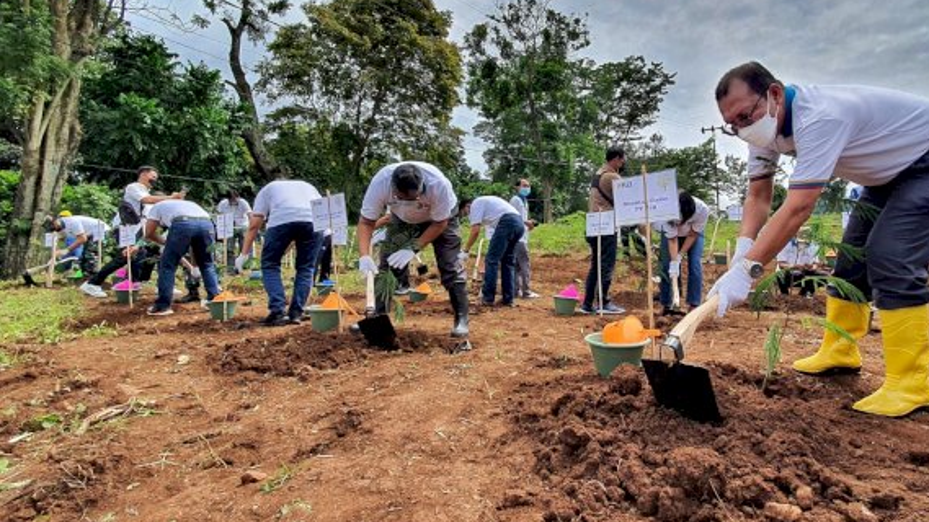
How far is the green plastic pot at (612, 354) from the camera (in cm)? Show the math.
Opposite edges: (584, 341), (648, 341)
Actual span ≈ 35.1 cm
Apparent span = 648 − 584 = 64 px
Focal length ≈ 560 px
Depth = focal length × actual span ÷ apparent span = 560 × 35.1 ÷ 64 = 307.1 cm
